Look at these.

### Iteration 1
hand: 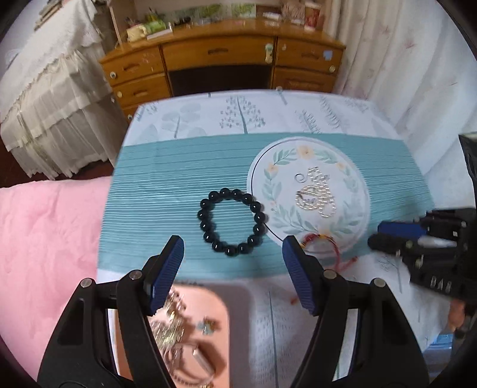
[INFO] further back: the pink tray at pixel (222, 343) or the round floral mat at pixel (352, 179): the round floral mat

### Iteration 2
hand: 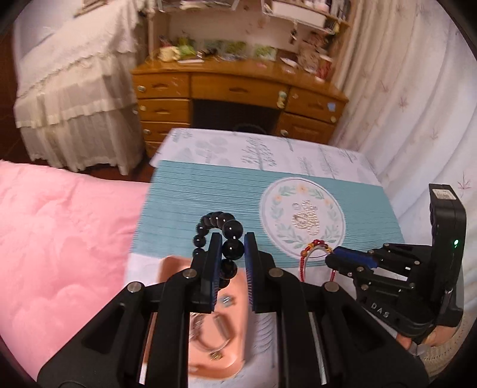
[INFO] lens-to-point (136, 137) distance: 1.093 m
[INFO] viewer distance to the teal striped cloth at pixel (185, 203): 0.347 m
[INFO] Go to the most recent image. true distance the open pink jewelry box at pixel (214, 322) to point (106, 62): 1.199 m
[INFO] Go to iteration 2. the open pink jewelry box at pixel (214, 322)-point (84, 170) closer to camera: the open pink jewelry box at pixel (214, 322)
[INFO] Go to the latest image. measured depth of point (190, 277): 0.071 m
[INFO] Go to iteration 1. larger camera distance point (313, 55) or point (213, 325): point (313, 55)
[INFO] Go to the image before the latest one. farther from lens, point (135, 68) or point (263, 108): point (135, 68)
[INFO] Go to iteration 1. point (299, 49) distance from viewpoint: 0.610 m
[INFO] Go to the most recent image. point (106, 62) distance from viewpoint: 0.643 m
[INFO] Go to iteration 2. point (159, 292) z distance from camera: 0.066 m
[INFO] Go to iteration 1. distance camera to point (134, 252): 0.215 m
